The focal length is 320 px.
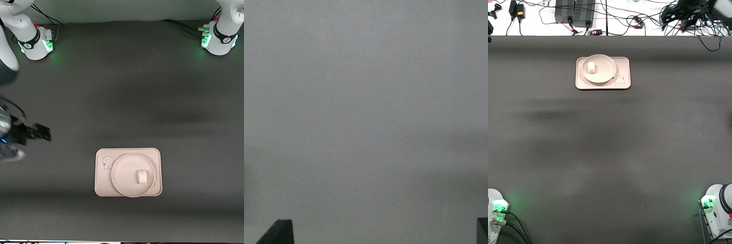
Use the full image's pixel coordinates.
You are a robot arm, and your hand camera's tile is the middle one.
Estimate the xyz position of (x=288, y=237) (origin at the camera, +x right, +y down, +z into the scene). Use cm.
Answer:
(-3.6, 5.4, 15.3)

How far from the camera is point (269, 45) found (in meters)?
0.540

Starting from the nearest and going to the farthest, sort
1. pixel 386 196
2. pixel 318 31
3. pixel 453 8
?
1. pixel 453 8
2. pixel 318 31
3. pixel 386 196

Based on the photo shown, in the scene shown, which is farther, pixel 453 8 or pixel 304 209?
pixel 304 209

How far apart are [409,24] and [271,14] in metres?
0.224

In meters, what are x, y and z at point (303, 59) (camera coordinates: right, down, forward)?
(-0.101, -0.103, 0.535)

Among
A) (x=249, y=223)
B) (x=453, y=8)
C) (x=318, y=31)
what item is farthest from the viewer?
(x=249, y=223)

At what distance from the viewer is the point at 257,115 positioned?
0.570 m

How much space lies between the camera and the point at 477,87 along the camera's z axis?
491 mm

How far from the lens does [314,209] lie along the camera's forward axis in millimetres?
588

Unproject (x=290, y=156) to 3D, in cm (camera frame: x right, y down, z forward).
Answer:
(-13.0, 6.0, 57.4)

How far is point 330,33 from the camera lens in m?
0.518

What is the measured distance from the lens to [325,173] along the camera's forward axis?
57.0cm

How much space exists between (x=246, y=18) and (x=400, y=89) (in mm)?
277

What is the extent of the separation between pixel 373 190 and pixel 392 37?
0.264 metres

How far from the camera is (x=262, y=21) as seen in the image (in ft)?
1.754

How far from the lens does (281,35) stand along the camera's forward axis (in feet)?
1.749

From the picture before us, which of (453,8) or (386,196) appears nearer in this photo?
(453,8)

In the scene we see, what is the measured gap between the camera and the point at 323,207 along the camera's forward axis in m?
0.584

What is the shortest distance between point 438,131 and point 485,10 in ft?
0.672

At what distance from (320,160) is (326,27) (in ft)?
0.736

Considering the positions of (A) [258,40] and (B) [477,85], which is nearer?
(B) [477,85]

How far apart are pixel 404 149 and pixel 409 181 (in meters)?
0.058
